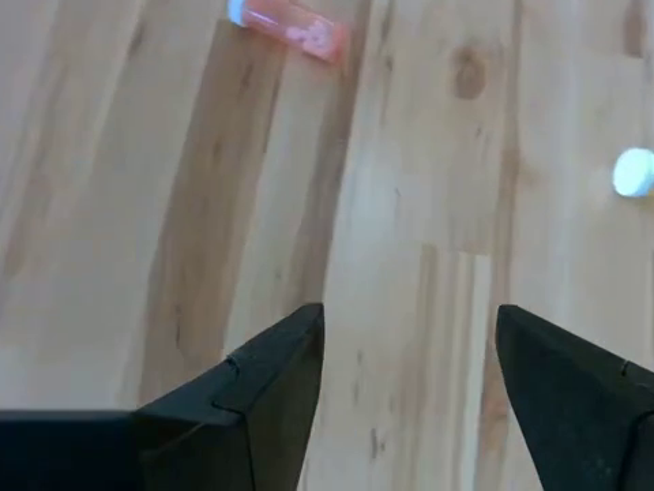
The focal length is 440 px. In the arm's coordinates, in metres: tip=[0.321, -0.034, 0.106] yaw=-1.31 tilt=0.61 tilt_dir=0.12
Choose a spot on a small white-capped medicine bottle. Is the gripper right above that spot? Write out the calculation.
Small white-capped medicine bottle: pixel (650, 175)
Where the gripper would land: (379, 346)
Gap right in the image ≈ 0.144 m
Gap up in the image ≈ 0.088 m
Image right, in the arm's axes = (cos(yaw), sin(yaw)) = (cos(-1.31), sin(-1.31)) = (0.258, -0.966)
Image up, in the arm's axes = (-sin(yaw), cos(yaw)) = (0.966, 0.258)
Move = gap right × image right + gap up × image up = 0.144 × (0.258, -0.966) + 0.088 × (0.966, 0.258) = (0.122, -0.116) m
New position = tip + move = (0.321, -0.034) + (0.122, -0.116) = (0.443, -0.150) m
Length of the move = √(0.122² + (-0.116)²) = 0.168 m
Lined up (within 0.02 m)? 0.168 ≥ 0.02, so no
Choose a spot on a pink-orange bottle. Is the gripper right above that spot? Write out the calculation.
Pink-orange bottle: pixel (286, 21)
Where the gripper would land: (379, 346)
Gap right in the image ≈ -0.053 m
Gap up in the image ≈ 0.184 m
Image right, in the arm's axes = (cos(yaw), sin(yaw)) = (cos(-1.31), sin(-1.31)) = (0.258, -0.966)
Image up, in the arm's axes = (-sin(yaw), cos(yaw)) = (0.966, 0.258)
Move = gap right × image right + gap up × image up = -0.053 × (0.258, -0.966) + 0.184 × (0.966, 0.258) = (0.164, 0.099) m
New position = tip + move = (0.321, -0.034) + (0.164, 0.099) = (0.485, 0.065) m
Length of the move = √(0.164² + 0.099²) = 0.192 m
Lined up (within 0.02 m)? 0.192 ≥ 0.02, so no
